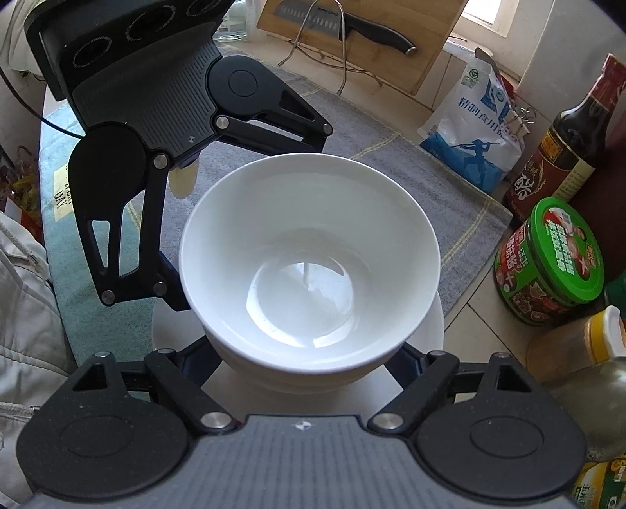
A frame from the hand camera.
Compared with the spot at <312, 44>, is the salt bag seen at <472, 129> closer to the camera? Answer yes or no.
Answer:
Yes
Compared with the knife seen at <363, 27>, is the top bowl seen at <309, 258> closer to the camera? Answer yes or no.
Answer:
Yes
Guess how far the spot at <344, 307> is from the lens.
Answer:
13.7 cm
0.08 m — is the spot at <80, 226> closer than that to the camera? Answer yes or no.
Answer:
No
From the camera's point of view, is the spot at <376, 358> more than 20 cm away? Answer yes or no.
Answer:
No
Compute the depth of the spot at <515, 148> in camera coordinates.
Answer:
25.1 cm
